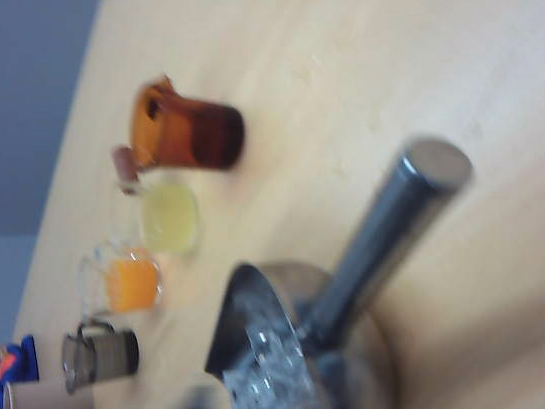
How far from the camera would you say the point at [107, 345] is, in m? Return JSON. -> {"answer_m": 0.473}
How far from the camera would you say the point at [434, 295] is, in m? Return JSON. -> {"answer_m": 0.196}
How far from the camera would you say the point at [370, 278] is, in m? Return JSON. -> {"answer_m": 0.140}
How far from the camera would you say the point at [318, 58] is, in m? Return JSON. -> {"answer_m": 0.266}
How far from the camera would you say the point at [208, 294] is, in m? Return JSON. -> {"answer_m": 0.365}
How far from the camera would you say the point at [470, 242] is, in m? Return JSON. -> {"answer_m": 0.183}
